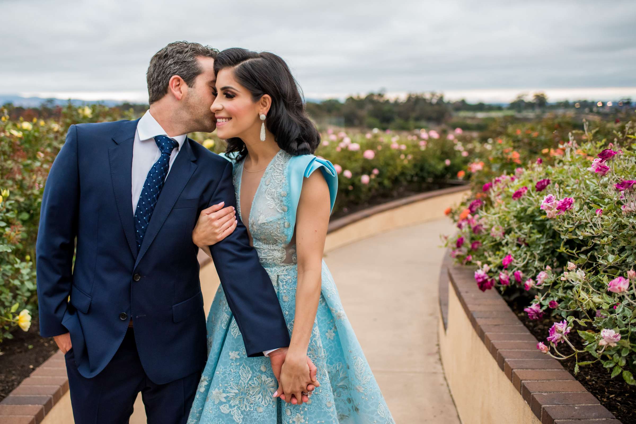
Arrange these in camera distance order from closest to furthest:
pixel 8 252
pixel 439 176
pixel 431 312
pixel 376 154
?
pixel 8 252, pixel 431 312, pixel 376 154, pixel 439 176

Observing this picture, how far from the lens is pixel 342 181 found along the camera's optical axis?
772 cm

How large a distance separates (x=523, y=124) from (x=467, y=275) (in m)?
5.32

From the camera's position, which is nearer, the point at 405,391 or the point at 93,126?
the point at 93,126

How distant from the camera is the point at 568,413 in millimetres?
1842

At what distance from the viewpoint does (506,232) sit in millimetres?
3422

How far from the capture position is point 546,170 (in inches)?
132

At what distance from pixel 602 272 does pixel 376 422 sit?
1062 mm

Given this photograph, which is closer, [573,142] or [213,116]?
[213,116]

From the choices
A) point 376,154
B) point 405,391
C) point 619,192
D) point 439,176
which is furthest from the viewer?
point 439,176

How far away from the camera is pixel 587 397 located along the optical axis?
1964 millimetres

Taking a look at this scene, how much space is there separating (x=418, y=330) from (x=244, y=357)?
9.24 feet

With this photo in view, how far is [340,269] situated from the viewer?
6043mm

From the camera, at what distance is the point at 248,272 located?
1732 mm

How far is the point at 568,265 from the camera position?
2.05 metres

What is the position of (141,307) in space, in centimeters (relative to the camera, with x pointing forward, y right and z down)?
(172, -58, 31)

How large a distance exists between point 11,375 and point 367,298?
3223 mm

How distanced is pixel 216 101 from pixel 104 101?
437 centimetres

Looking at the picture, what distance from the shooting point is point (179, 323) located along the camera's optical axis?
1.82 meters

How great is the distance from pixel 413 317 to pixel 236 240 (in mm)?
3255

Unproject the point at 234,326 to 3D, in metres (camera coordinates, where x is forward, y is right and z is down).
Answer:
(1.84, -0.29, 0.40)

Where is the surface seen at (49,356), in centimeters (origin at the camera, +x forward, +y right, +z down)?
(285, -145, 78)

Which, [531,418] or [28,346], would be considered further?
[28,346]
